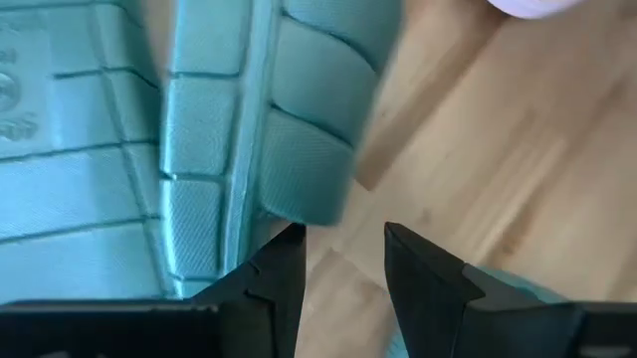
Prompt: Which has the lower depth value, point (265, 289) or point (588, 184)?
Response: Point (265, 289).

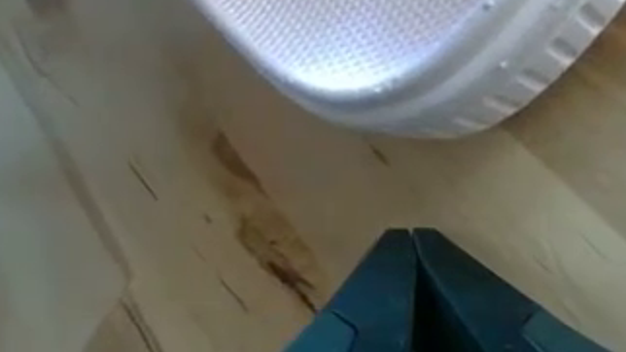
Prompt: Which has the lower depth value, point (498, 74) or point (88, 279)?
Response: Point (498, 74).

